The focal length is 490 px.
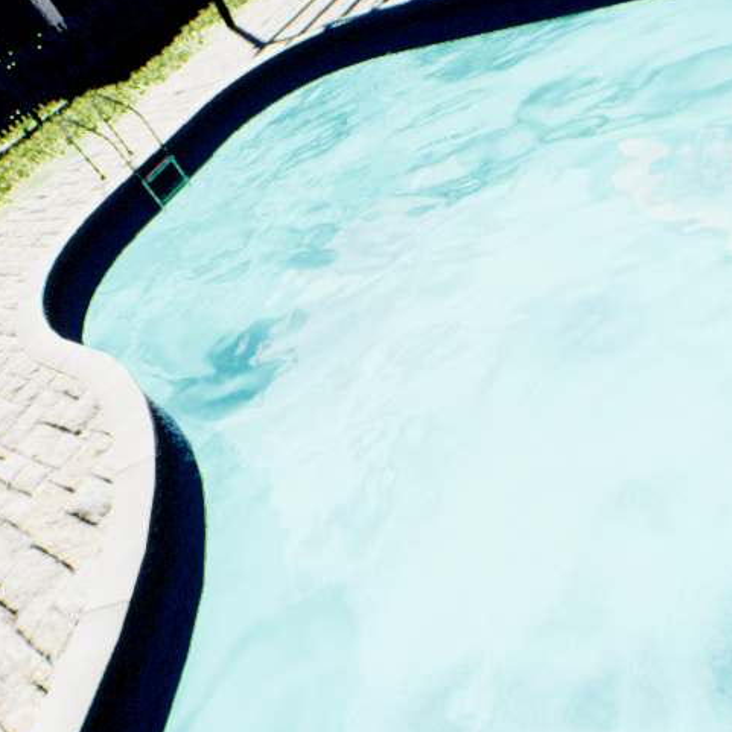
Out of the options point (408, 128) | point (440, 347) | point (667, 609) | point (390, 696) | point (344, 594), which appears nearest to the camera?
point (667, 609)

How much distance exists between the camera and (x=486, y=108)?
864 centimetres

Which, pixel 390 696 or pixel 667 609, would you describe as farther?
pixel 390 696

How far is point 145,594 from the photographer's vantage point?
3.03 meters

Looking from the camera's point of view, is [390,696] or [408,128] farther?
[408,128]

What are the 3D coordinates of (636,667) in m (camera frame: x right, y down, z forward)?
(2.13, 2.36, 3.78)

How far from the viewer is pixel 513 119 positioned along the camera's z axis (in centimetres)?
858

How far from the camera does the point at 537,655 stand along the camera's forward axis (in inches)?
160

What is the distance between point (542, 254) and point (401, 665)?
540 cm

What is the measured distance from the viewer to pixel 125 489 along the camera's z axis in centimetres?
338

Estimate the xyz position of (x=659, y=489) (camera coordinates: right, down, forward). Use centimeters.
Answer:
(275, 115, 447)

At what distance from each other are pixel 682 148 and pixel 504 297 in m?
3.43

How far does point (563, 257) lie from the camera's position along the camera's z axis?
6.66m

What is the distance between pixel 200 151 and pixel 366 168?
344 cm

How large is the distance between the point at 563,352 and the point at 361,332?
2.88 metres

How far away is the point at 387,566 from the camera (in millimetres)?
4997

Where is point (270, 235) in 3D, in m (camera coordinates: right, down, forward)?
(-1.94, -2.68, 9.99)

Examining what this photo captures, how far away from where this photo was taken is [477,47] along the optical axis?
788cm

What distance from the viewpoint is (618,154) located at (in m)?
7.56

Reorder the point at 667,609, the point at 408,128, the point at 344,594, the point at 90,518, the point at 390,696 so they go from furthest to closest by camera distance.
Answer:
the point at 408,128 > the point at 344,594 > the point at 390,696 > the point at 667,609 > the point at 90,518

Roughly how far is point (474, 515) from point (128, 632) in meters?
3.25

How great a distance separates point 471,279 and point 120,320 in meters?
5.19
